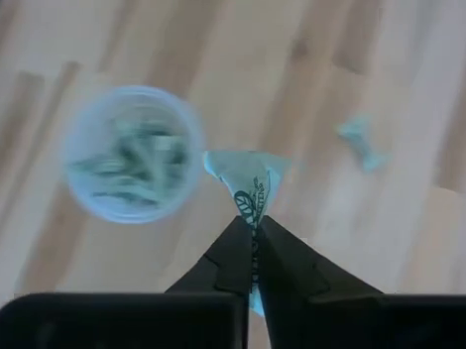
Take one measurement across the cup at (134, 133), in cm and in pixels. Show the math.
Physical size ≈ 10.6 cm
Edge pixels: (134, 85), (134, 223)
Size in the image = 223 - 85 = 138 px
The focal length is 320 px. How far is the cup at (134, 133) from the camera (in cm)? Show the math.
Depth = focal length * physical size / size in the image = 320 * 10.6 / 138 = 24.6 cm
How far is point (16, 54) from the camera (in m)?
0.346
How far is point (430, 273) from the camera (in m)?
0.313
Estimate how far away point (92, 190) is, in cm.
25.2
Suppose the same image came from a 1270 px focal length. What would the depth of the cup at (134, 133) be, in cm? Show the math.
Depth = focal length * physical size / size in the image = 1270 * 10.6 / 138 = 97.6 cm
